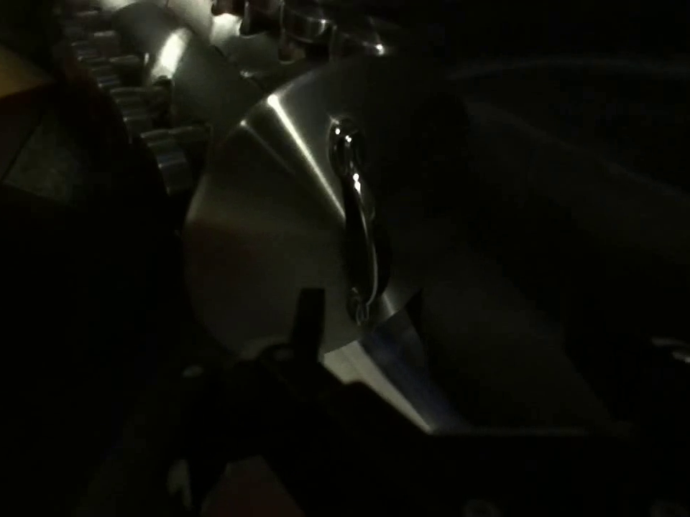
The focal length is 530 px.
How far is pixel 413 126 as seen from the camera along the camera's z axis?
26.9 cm

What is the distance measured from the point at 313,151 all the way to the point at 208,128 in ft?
0.182

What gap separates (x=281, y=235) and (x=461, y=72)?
13.19 inches

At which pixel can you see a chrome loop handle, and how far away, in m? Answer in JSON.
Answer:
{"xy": [359, 188], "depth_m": 0.243}

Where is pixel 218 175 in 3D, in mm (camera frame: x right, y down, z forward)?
(-56, -37, 234)

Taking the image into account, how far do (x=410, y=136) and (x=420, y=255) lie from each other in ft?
0.268

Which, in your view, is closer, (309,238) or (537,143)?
(309,238)

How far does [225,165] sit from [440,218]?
0.140m

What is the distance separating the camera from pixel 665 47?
0.399 meters

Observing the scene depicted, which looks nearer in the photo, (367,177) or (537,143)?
(367,177)

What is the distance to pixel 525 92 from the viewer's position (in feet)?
1.549

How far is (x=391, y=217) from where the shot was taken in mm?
290

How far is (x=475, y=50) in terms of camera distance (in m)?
0.499

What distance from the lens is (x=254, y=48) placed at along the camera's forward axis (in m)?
0.321

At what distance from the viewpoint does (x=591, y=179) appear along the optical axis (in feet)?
1.236

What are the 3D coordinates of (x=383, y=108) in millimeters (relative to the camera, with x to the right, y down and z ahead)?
(18, -72, 252)

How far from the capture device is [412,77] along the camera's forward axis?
0.835 feet
